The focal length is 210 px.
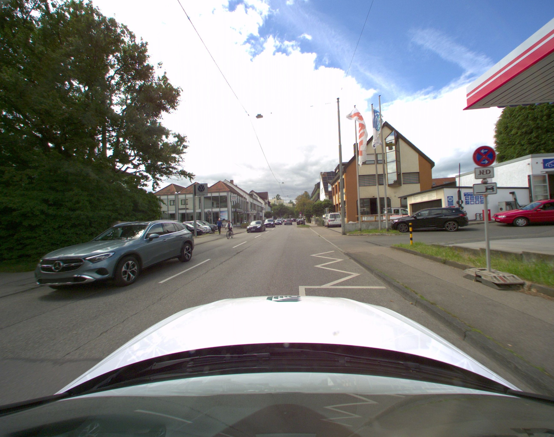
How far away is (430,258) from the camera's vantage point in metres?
6.22

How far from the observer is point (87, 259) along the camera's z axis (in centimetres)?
487

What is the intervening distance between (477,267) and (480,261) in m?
0.66

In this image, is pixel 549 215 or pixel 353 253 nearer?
pixel 353 253

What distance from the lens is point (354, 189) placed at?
27.4 meters

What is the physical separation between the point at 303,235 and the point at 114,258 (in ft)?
48.0

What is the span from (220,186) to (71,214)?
31781mm

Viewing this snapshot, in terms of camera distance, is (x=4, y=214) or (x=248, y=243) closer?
(x=4, y=214)

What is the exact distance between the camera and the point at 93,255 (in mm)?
4998

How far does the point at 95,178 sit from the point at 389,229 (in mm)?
16699

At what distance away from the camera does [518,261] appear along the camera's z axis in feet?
14.6

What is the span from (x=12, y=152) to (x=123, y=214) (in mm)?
5423

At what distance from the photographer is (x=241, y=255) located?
28.9 ft

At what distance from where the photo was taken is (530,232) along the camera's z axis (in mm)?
10254

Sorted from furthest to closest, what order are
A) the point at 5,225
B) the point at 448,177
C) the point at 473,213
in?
1. the point at 448,177
2. the point at 473,213
3. the point at 5,225

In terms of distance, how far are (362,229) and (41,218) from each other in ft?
58.6

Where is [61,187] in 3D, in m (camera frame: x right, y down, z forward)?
(-9.43, -1.25, 8.90)

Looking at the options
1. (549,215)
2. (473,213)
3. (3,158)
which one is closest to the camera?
(3,158)

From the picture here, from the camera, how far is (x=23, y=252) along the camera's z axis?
790 centimetres

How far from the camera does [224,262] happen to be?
290 inches

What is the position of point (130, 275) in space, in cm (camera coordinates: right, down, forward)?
(-386, 147, 532)

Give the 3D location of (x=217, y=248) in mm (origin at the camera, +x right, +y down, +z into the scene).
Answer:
(-3488, 1681, 11362)

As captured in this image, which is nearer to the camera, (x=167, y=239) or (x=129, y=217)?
(x=167, y=239)
